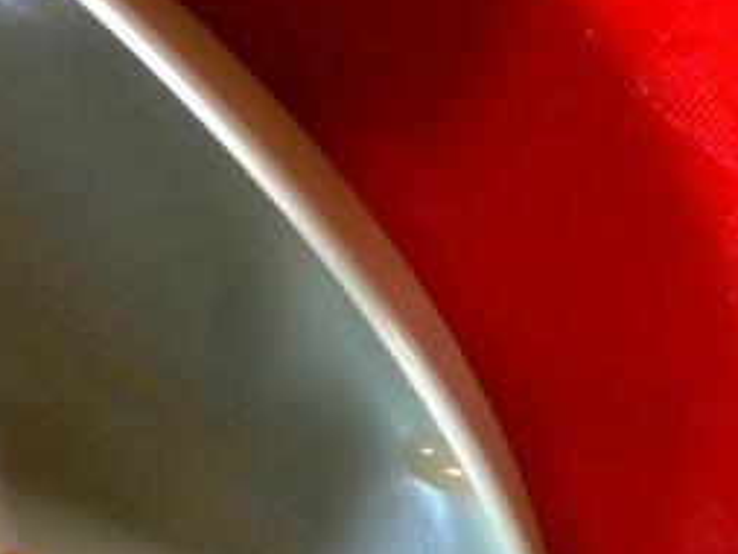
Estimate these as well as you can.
Please tell me the depth of the spot at pixel x=258, y=465 as seen from the camera. (in mm) No need to be exact. Leave out the unit. 93
What depth would a depth sensor at the camera report for the spot at pixel x=278, y=333? (in mm) No need to be exact. Leave out the unit. 86
Tell me the distance from the viewpoint to the spot at pixel x=611, y=313. (in mm) No need to be exact. Leave out the unit. 78
What is the true 3D distance from the spot at pixel x=59, y=123 to the spot at pixel x=123, y=53? (in mm) No need to be exact. Leave out the unit. 10
What's the depth of the spot at pixel x=123, y=53 in this frame? (in mm) No need to be exact. Leave out the unit. 80
does the spot at pixel x=342, y=342 exceed 50 mm in distance from the camera yep
